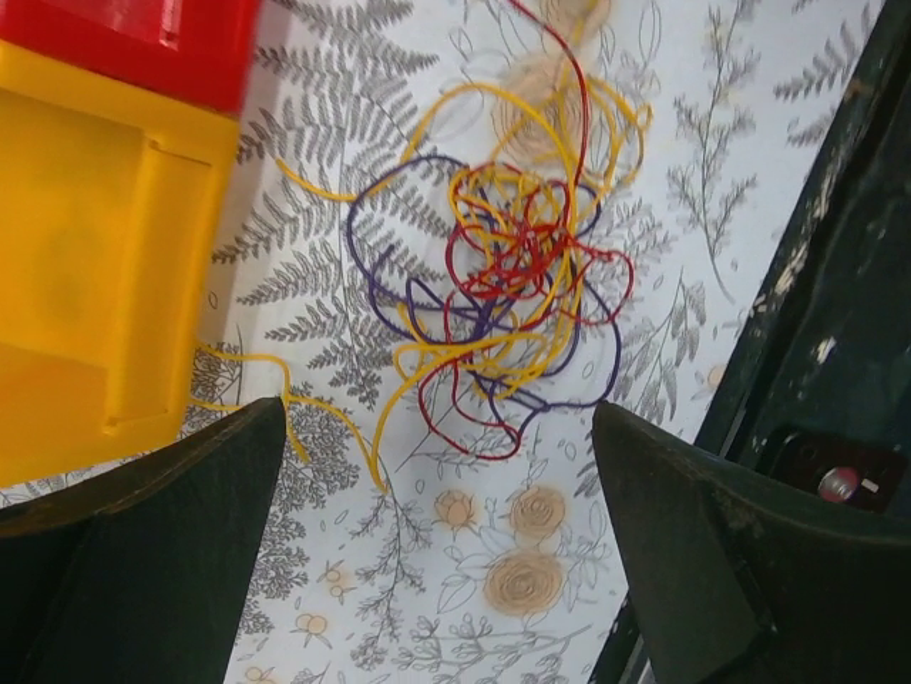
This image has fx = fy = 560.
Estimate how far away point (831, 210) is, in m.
0.24
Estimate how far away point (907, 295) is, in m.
0.25
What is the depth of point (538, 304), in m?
0.23
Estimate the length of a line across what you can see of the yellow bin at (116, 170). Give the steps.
True size ≈ 11.9 cm
Edge pixels: (118, 81), (118, 456)
Size in pixels = 456 − 81 = 375 px
